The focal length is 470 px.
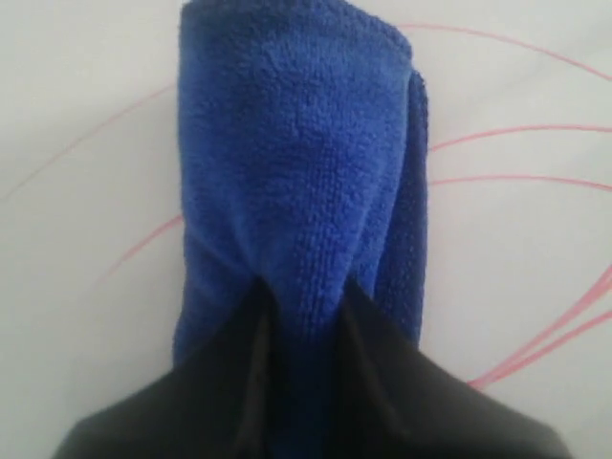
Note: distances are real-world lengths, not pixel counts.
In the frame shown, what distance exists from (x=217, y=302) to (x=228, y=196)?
0.027 m

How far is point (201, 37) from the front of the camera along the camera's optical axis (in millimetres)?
113

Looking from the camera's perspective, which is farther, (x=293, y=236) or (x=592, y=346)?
(x=592, y=346)

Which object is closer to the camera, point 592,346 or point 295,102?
point 295,102

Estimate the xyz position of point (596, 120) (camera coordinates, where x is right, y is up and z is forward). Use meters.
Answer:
(0.102, 0.031, 0.166)

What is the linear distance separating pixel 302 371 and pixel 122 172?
0.082 meters

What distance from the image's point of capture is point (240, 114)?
110mm

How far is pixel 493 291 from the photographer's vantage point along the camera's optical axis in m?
0.153

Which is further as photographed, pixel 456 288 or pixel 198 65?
pixel 456 288

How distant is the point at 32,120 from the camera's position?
14.3cm

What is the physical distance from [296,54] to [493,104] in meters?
0.087

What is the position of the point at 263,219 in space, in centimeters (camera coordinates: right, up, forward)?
(-0.9, -0.3, 10.7)

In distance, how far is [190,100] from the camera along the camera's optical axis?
0.381ft

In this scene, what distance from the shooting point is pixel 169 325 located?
139 mm

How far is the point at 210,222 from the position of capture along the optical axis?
0.383 feet

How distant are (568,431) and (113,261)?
5.90 inches

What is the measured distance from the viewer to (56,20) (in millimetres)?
149

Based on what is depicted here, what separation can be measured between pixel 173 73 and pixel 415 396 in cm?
12.3

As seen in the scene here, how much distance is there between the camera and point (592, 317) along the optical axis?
156 mm

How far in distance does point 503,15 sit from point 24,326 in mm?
184

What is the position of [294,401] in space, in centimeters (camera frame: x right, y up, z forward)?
(-0.2, -4.3, 10.6)
